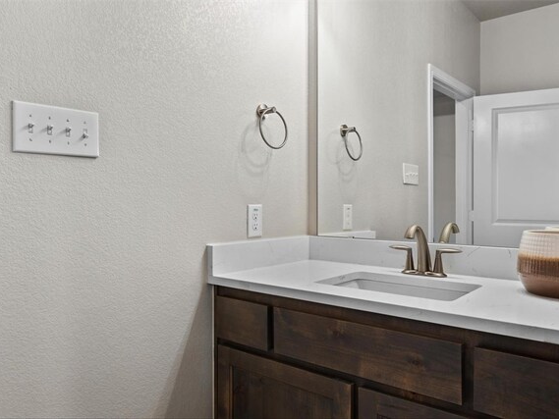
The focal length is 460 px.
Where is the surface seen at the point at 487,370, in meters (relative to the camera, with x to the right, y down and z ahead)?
(0.40, 0.31, 0.89)

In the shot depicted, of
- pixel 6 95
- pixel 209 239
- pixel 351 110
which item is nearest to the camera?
pixel 6 95

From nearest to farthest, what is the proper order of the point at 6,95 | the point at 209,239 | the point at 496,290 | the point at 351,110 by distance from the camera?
the point at 6,95, the point at 496,290, the point at 209,239, the point at 351,110

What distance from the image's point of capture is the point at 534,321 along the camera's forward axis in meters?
0.87

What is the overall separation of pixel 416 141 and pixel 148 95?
0.89 m

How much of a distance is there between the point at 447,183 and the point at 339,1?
85 centimetres

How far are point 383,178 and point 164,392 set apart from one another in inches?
39.7

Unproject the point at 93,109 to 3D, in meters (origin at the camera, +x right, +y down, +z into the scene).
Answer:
(-0.46, -0.25, 1.13)

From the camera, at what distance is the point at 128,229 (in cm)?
121

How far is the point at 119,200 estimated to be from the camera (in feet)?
3.90

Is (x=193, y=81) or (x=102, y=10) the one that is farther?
(x=193, y=81)

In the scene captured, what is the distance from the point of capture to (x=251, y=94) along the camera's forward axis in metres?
1.56

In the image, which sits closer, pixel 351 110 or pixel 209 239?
pixel 209 239

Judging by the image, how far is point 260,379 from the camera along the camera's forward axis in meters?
1.28

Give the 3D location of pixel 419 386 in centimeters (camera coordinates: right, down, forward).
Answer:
(30, 37, 97)

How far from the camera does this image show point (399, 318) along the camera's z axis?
1.02 metres

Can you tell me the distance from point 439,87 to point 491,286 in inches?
26.0

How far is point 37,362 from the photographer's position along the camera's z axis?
3.44 ft

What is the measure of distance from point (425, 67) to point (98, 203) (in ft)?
3.71

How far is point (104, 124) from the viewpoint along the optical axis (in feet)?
3.79

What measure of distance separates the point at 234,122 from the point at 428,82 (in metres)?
0.66

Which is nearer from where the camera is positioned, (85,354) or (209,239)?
(85,354)

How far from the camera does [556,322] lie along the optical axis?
34.1 inches
